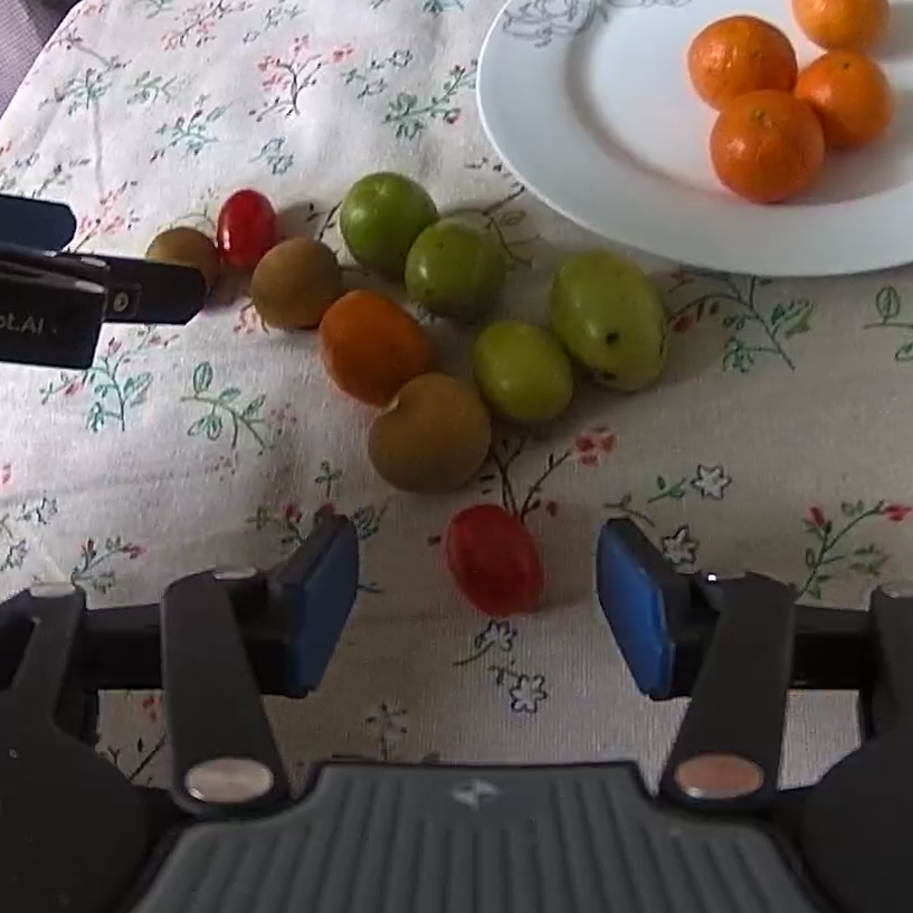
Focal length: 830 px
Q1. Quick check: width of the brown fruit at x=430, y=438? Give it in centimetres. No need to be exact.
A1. 3 cm

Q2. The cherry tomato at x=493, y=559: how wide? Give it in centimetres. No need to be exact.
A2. 2 cm

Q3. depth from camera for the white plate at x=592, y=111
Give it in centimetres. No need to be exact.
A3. 27 cm

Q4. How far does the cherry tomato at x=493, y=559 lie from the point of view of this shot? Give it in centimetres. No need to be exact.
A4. 18 cm

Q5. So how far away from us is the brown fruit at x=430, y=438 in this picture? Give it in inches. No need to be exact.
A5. 8 in

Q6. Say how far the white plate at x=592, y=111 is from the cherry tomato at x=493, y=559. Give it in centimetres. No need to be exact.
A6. 16 cm

